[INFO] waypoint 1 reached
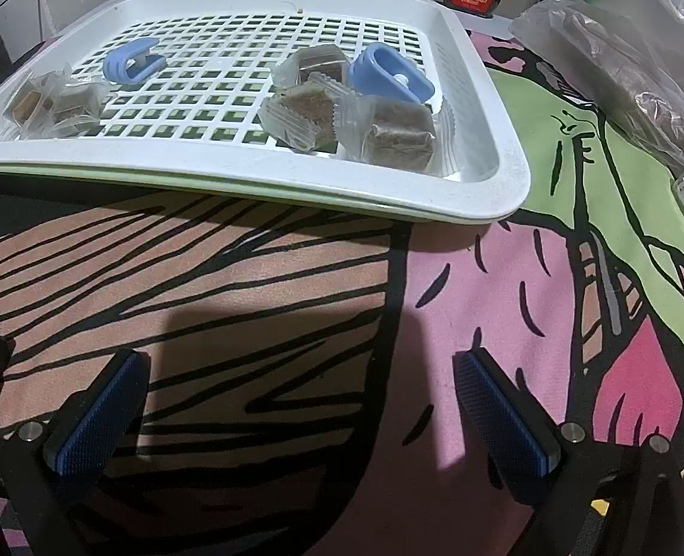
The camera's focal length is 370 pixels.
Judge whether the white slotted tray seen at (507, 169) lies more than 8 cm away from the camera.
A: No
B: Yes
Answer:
B
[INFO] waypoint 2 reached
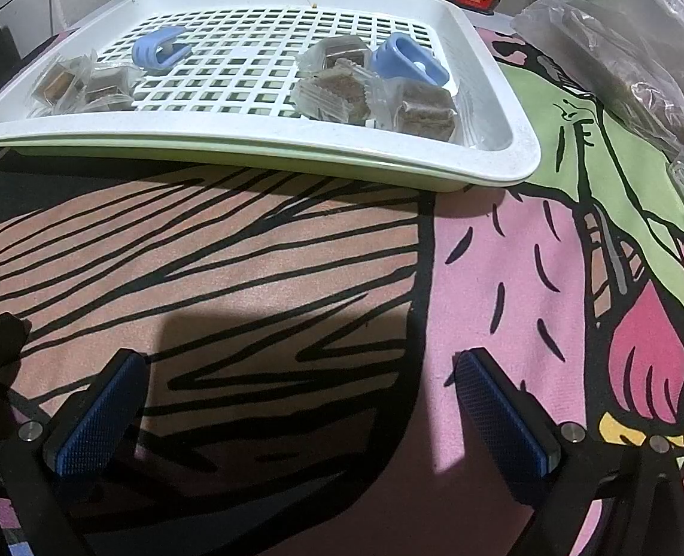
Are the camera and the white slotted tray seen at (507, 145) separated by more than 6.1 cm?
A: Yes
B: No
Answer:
A
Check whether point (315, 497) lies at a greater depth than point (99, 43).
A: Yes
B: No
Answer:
B
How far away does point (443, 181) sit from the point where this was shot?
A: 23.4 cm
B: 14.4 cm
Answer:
B
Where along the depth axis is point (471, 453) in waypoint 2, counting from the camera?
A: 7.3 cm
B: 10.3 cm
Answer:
B
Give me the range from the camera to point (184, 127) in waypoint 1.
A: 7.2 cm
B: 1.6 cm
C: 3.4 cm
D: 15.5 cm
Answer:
D
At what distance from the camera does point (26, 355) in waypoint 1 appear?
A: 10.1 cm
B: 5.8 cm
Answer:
A
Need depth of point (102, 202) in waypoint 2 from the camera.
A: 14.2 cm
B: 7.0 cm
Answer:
A
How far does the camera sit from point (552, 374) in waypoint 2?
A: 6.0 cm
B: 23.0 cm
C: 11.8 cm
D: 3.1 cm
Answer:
C
